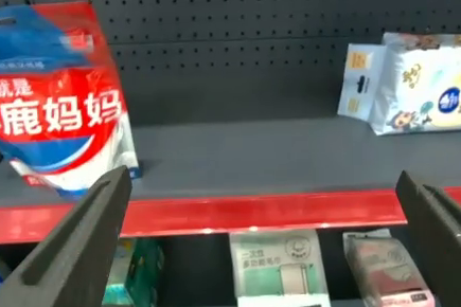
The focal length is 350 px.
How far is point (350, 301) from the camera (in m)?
0.722
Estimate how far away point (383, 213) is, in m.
0.382
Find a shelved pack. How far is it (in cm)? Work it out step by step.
Pixel: (432, 83)
Edges: (457, 35), (460, 127)
Size in the image = √((460 − 457)² + (127 − 35)²) = 92 px
Physical size ≈ 10.8 cm
Depth = focal length × physical size ÷ size in the image = 350 × 10.8 ÷ 92 = 41.1 cm
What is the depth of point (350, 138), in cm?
44.2
